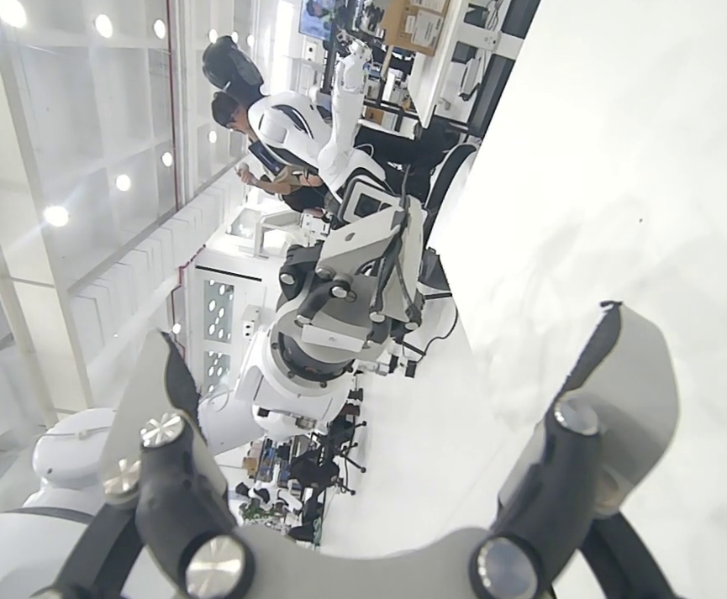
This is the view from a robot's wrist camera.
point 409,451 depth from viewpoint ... 275.7 centimeters
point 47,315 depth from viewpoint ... 363.0 centimeters
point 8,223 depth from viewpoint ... 320.0 centimeters
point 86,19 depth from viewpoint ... 360.0 centimeters
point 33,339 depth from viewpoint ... 373.4 centimeters
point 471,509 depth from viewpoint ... 172.1 centimeters
